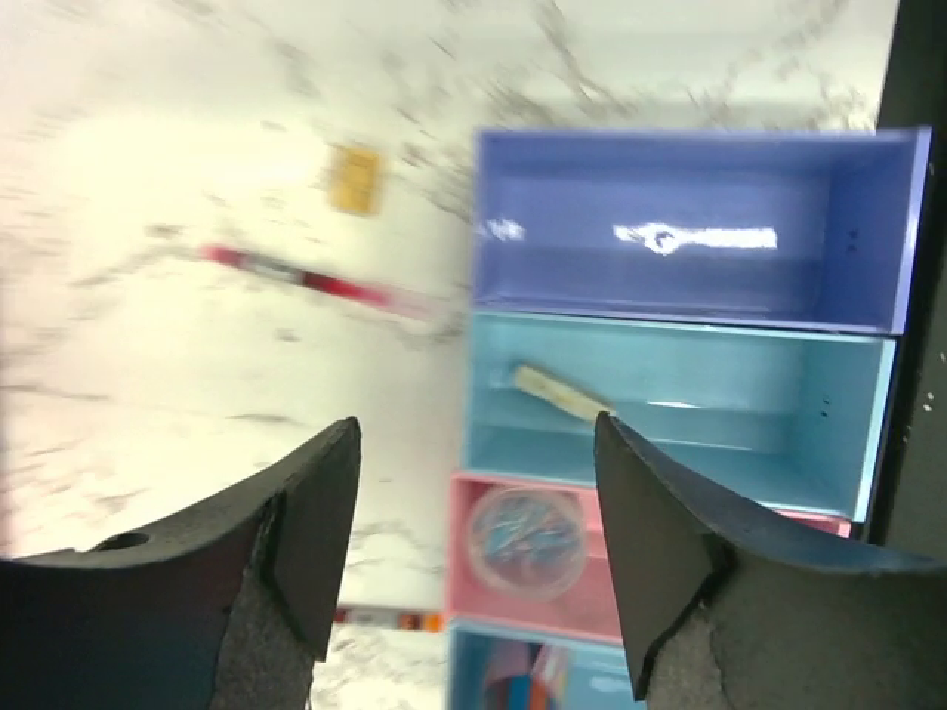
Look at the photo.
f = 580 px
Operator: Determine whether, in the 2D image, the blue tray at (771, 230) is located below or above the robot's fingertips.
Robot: The blue tray at (771, 230) appears above the robot's fingertips in the 2D image.
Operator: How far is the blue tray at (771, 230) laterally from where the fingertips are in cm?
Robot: Just about 14.6 centimeters to the right.
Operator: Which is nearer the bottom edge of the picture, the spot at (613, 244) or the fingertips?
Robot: The fingertips are nearer the bottom of the picture than the spot at (613, 244).
